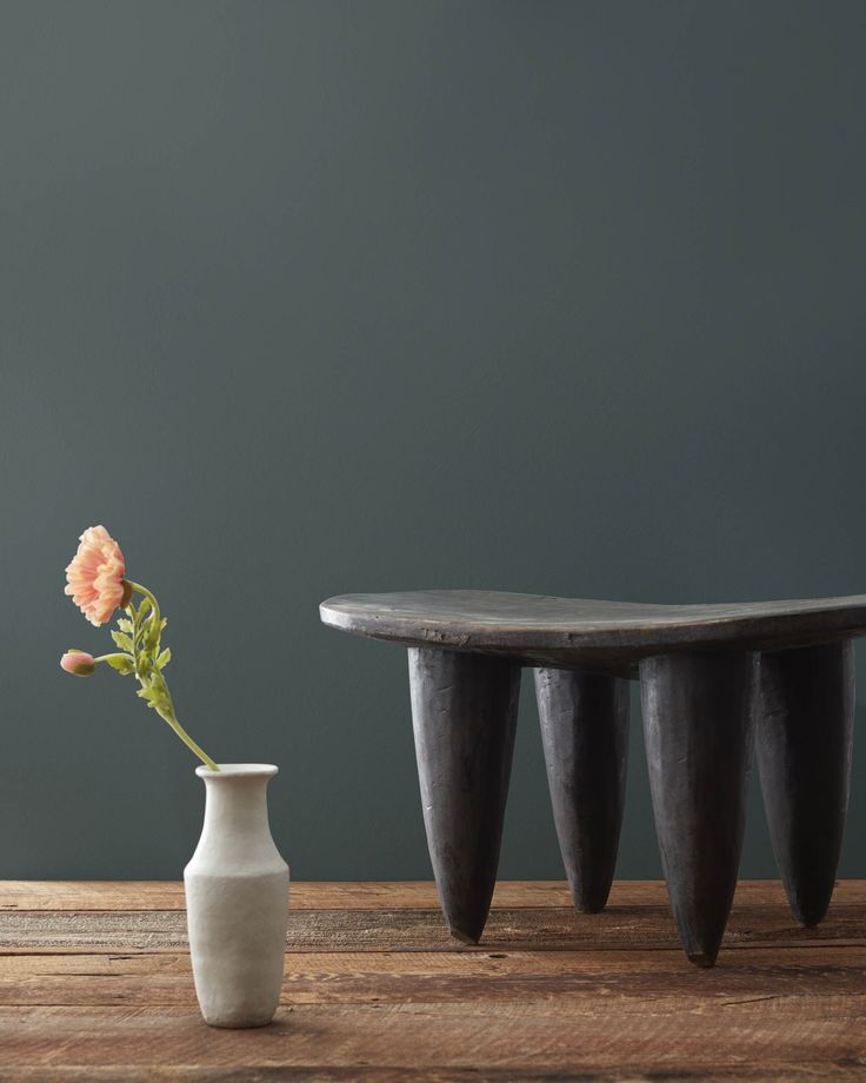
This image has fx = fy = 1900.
The estimated width of the vase neck is 0.2 feet.
The true width of the white ceramic vase is 0.3 feet.
From one end to the other, the white ceramic vase is roughly 0.8 feet.
The real-world length of the conical stool leg at x=699, y=782 comes to approximately 1.0 feet.
The maximum extent of the peach poppy flower at x=97, y=576 is roughly 0.3 feet.
